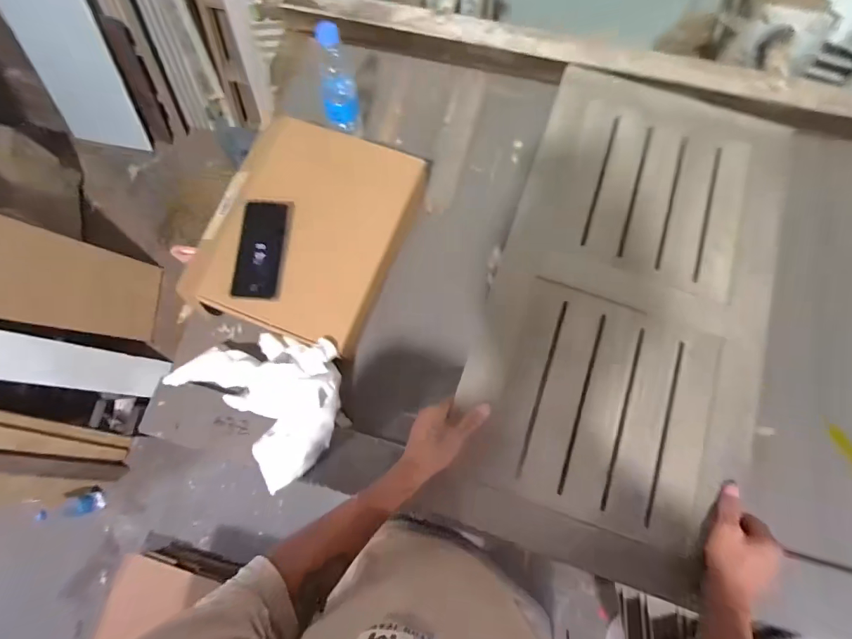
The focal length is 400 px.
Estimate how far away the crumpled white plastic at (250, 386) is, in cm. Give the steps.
Edge pixels: (200, 353), (312, 467)
Real span: about 24.7 cm
Apparent span = sqrt((312 - 200)^2 + (467 - 353)^2) = 160 px
Depth = focal length * real span / apparent span = 400 * 24.7 / 160 = 61.8 cm
